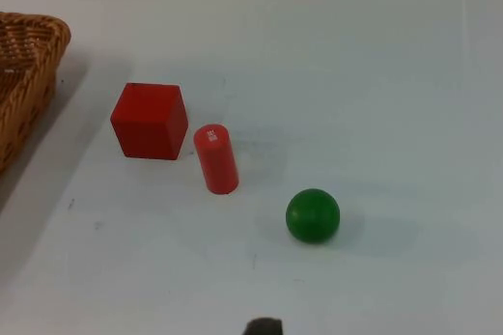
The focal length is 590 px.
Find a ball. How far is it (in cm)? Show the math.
Position in the image: (312, 213)
Opposite edges: (312, 188), (312, 242)
Apparent size = 242 - 188 = 54 px
Real size ≈ 4.2 cm
Depth = focal length · real size / apparent size = 590 · 4.2 / 54 = 45.9 cm
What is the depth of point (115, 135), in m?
0.556
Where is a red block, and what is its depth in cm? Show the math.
Position in the image: (149, 115)
Opposite edges: (111, 119), (187, 123)
Apparent size = √((187 - 111)² + (123 - 119)²) = 76 px
Real size ≈ 7.0 cm
Depth = focal length · real size / apparent size = 590 · 7.0 / 76 = 54.3 cm
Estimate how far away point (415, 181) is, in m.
0.500
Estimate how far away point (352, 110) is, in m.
0.563
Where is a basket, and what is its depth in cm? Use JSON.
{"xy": [33, 40], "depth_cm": 58.5}
